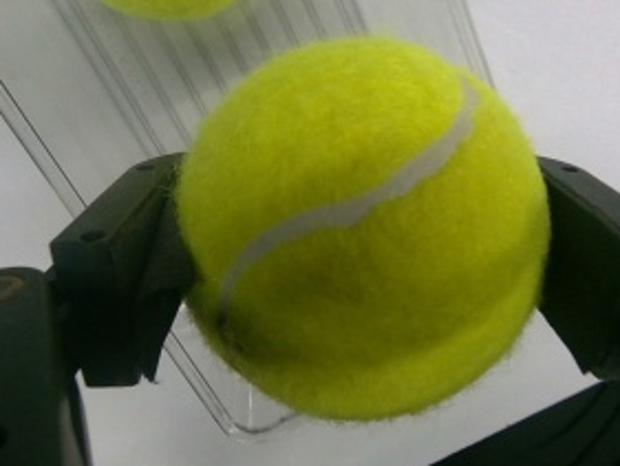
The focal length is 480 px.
From this photo, how wide is the tennis ball at 360,206? Answer in a sentence.
The real width of the tennis ball at 360,206 is roughly 0.064 m.

Guess how far the tennis ball at 360,206 is from the lens. Answer in a sentence.
Relative to the camera, the tennis ball at 360,206 sits at a depth of 0.073 m.

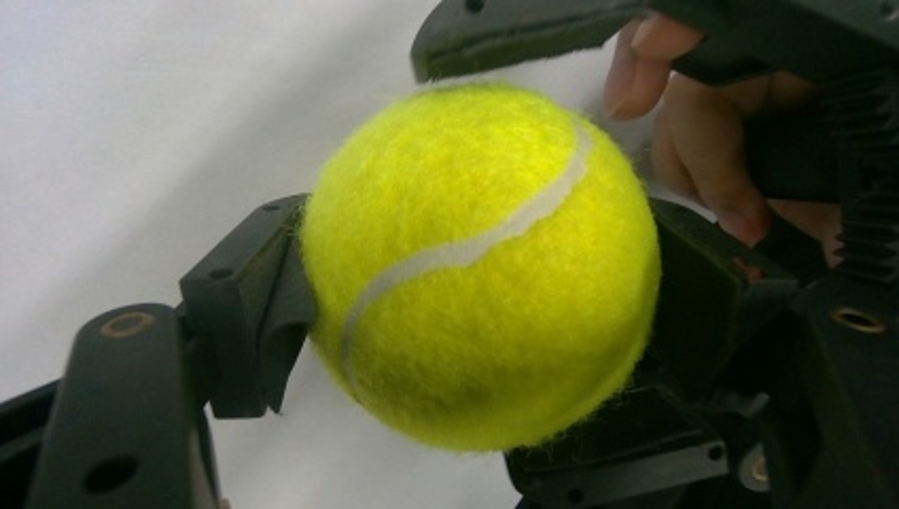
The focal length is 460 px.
Guess how far the tennis ball at 478,247 is from the lens. Answer in a sentence.
Relative to the camera, the tennis ball at 478,247 sits at a depth of 0.073 m.

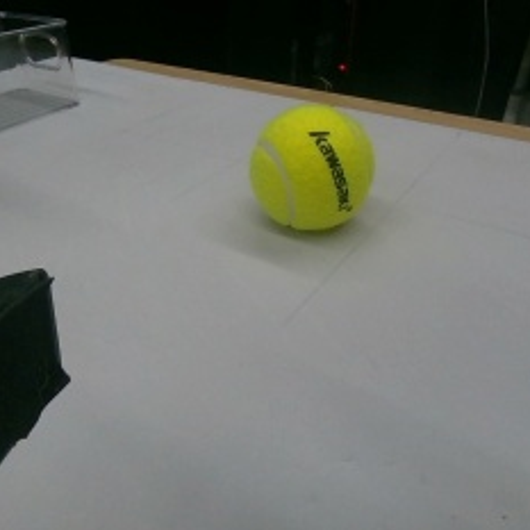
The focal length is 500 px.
Guess how far the tennis ball at 310,162 is from the lens. Answer in a sentence.
Relative to the camera, the tennis ball at 310,162 sits at a depth of 0.239 m.

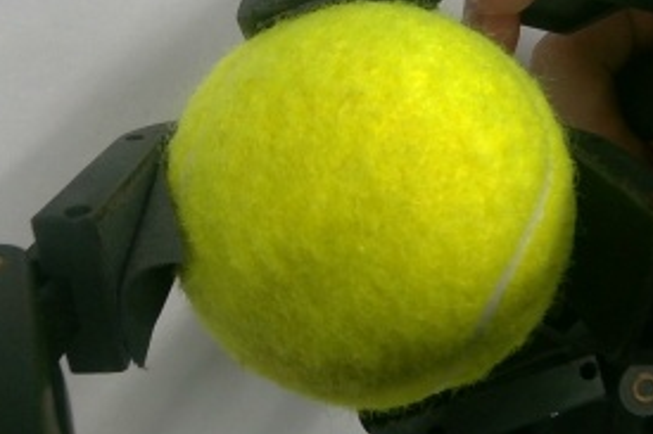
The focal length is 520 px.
Guess how far the tennis ball at 371,164 is from the lens. Answer in a sentence.
Relative to the camera, the tennis ball at 371,164 sits at a depth of 0.075 m.

